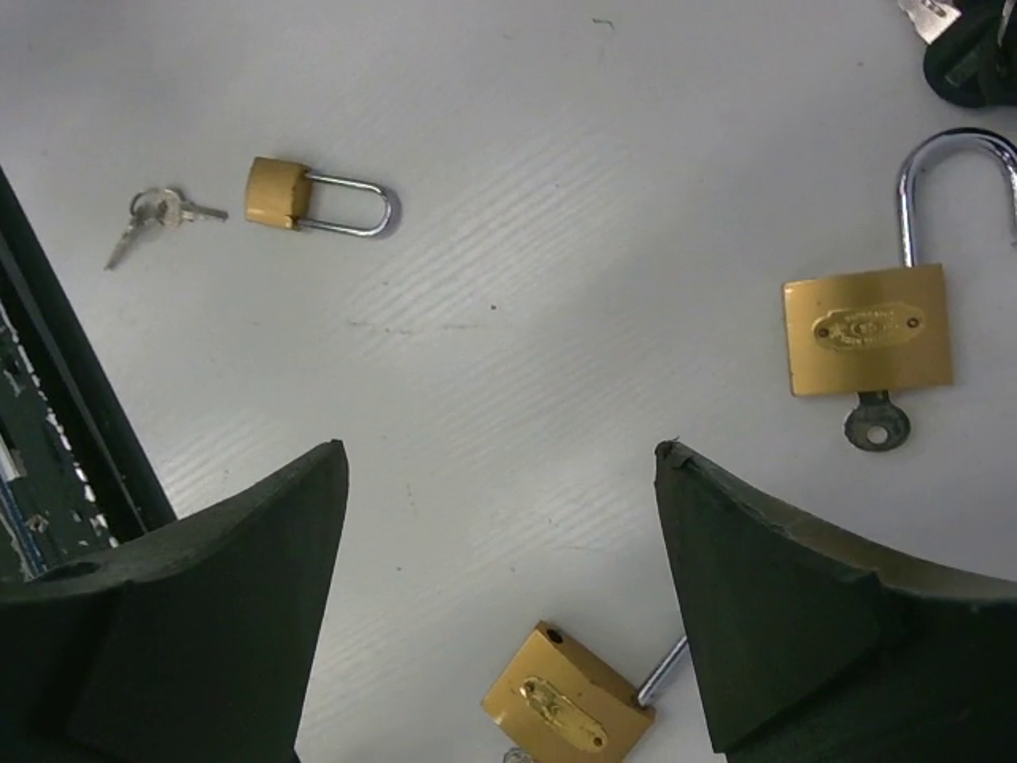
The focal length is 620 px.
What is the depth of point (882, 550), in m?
0.084
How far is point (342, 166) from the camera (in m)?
0.280
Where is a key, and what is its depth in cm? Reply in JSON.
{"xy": [955, 35], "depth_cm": 19.5}
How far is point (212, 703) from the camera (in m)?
0.080
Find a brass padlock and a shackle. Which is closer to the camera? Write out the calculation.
Brass padlock: at (560, 700), depth ≈ 24.4 cm
Shackle: at (965, 139), depth ≈ 19.9 cm
Depths: 19.9 < 24.4
Answer: shackle
